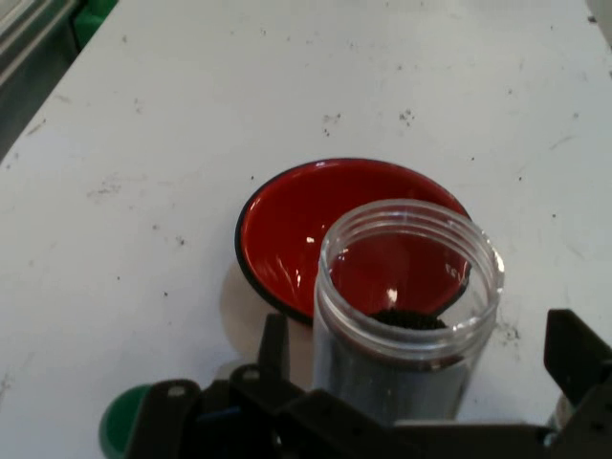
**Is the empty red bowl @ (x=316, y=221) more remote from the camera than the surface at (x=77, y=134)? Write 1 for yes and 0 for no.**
0

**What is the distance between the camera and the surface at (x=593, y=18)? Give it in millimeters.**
Approx. 720 millimeters.

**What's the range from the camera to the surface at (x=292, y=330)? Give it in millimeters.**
Approx. 393 millimeters.

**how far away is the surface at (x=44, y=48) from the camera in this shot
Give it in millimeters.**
Approx. 835 millimeters.

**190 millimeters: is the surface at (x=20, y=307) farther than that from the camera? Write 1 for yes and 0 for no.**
1

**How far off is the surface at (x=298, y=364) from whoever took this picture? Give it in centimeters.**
Approx. 37.5 centimeters.

